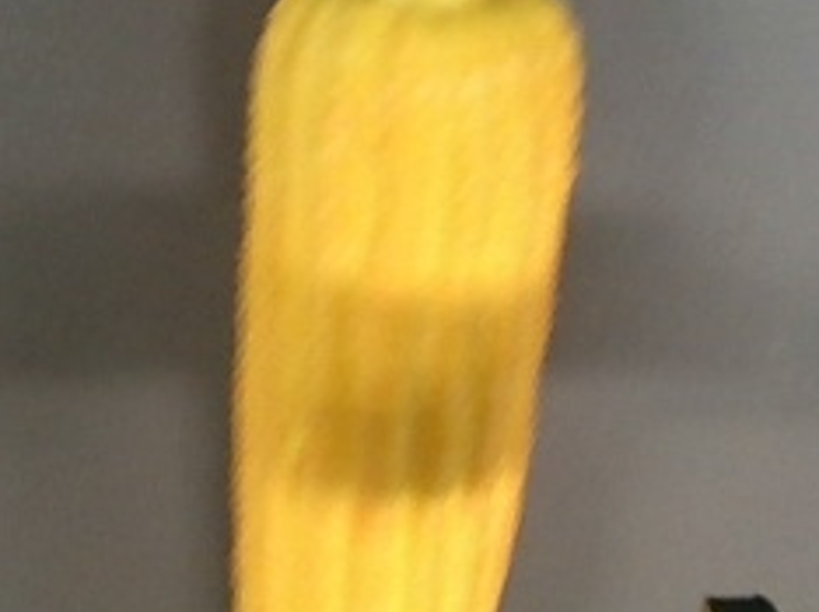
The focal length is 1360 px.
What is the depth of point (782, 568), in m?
0.25
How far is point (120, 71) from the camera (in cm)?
22.5
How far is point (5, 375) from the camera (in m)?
0.24
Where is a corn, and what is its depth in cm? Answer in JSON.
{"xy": [414, 99], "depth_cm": 18.3}
